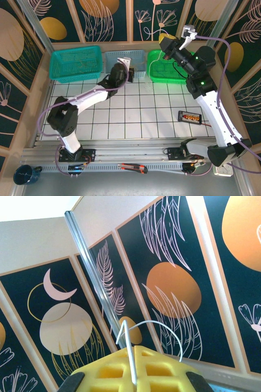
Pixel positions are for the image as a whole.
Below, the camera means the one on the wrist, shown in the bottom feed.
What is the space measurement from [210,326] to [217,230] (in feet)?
1.016

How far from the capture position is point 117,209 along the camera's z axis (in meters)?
0.630

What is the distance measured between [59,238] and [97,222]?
0.720 ft

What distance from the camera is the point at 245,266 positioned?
41.5cm

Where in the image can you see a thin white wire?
[131, 356]

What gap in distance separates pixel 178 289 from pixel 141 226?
10.46 inches

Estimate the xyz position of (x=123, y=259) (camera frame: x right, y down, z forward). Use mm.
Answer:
(-31, -161, 717)

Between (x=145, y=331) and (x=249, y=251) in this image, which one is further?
(x=145, y=331)

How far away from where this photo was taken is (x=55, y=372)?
737mm

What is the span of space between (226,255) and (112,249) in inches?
18.61

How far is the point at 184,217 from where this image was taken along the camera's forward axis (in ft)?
1.545

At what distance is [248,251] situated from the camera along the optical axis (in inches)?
15.68

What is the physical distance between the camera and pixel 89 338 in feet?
2.821

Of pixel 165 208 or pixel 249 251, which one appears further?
pixel 165 208

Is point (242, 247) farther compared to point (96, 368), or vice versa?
point (242, 247)

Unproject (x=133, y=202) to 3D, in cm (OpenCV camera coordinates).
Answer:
(1.0, -33.3, 56.8)

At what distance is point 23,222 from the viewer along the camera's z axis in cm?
70.5

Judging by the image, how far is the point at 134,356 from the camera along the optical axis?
7.7 cm
